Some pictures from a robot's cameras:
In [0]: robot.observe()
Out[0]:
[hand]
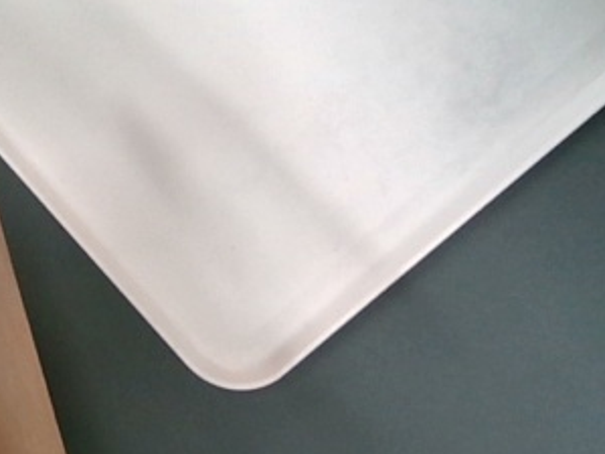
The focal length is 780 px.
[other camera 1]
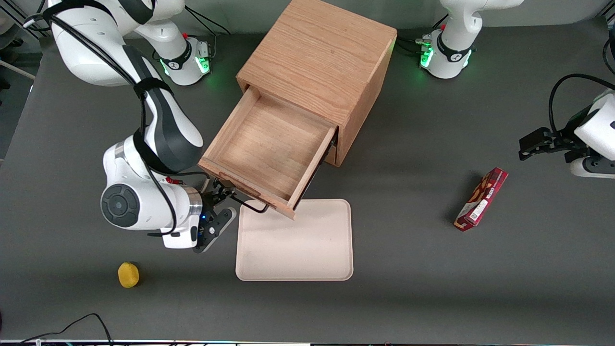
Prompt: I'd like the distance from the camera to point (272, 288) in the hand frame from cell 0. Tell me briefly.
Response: It's about 38.6 cm away.

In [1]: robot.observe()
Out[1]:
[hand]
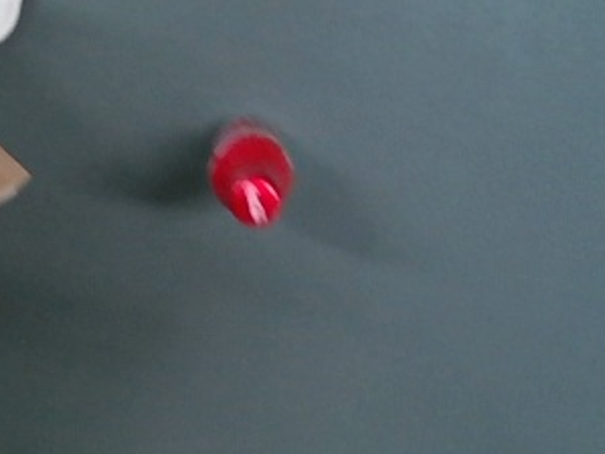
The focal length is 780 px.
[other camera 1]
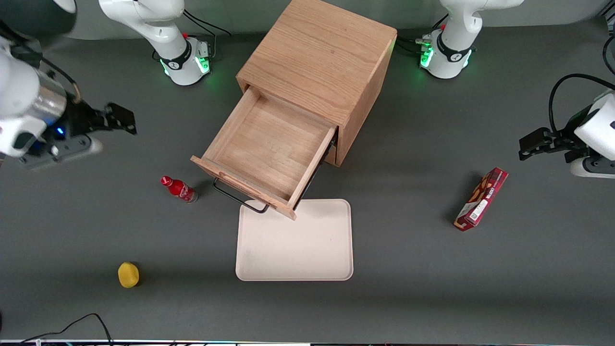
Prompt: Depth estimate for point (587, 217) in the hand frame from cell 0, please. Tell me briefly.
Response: About 36.2 cm.

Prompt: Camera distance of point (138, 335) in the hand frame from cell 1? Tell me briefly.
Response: Roughly 63.2 cm.

